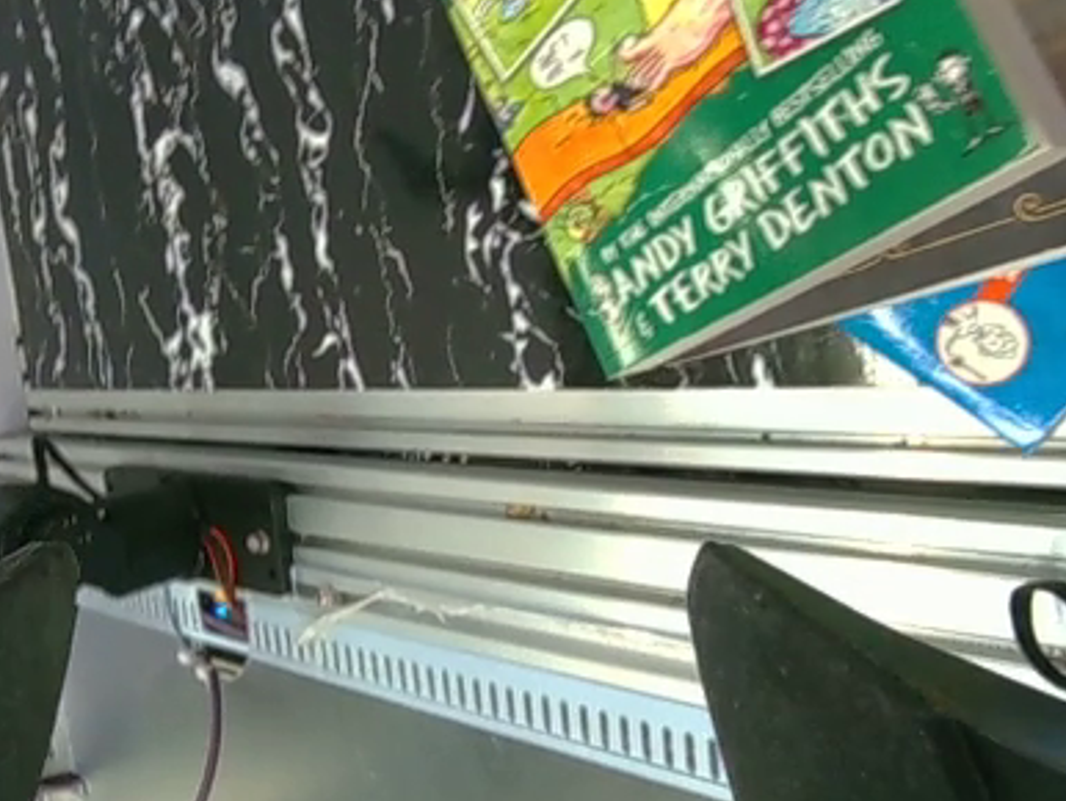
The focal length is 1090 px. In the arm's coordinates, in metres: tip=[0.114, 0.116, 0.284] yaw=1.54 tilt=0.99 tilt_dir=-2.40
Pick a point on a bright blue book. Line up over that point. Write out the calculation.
Bright blue book: pixel (1017, 346)
Where the gripper would land: (963, 359)
Gap right in the image ≈ 0.013 m
Gap up in the image ≈ 0.005 m
Image right, in the arm's axes = (cos(yaw), sin(yaw)) = (cos(1.54), sin(1.54)) = (0.031, 1.000)
Image up, in the arm's axes = (-sin(yaw), cos(yaw)) = (-1.000, 0.031)
Move = gap right × image right + gap up × image up = 0.013 × (0.031, 1.000) + 0.005 × (-1.000, 0.031) = (-0.005, 0.013) m
Goal = tip + move = (0.114, 0.116) + (-0.005, 0.013) = (0.109, 0.129) m
Distance to move = √((-0.005)² + 0.013²) = 0.014 m
Lined up before the move (within 0.02 m)? 0.014 < 0.02, so yes
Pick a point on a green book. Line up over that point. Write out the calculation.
Green book: pixel (752, 56)
Where the gripper would land: (963, 359)
Gap right in the image ≈ -0.038 m
Gap up in the image ≈ 0.078 m
Image right, in the arm's axes = (cos(yaw), sin(yaw)) = (cos(1.54), sin(1.54)) = (0.031, 1.000)
Image up, in the arm's axes = (-sin(yaw), cos(yaw)) = (-1.000, 0.031)
Move = gap right × image right + gap up × image up = -0.038 × (0.031, 1.000) + 0.078 × (-1.000, 0.031) = (-0.079, -0.036) m
Goal = tip + move = (0.114, 0.116) + (-0.079, -0.036) = (0.035, 0.080) m
Distance to move = √((-0.079)² + (-0.036)²) = 0.087 m
Lined up before the move (within 0.02 m)? 0.087 ≥ 0.02, so no
